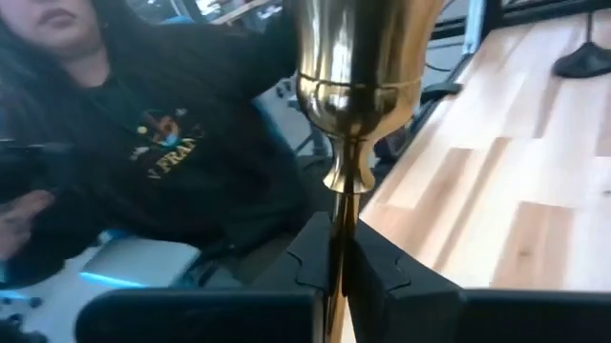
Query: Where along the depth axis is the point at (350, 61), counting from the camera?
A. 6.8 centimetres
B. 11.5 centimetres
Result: A.
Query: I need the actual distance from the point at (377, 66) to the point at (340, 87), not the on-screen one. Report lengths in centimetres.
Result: 0.9 centimetres
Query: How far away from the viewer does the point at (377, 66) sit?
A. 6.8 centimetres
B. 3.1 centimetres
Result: A.
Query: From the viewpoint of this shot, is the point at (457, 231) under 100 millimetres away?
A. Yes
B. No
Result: B.
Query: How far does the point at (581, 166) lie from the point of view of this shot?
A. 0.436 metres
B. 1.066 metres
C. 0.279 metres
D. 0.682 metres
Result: C.
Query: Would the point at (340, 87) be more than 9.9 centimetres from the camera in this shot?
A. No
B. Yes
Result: A.
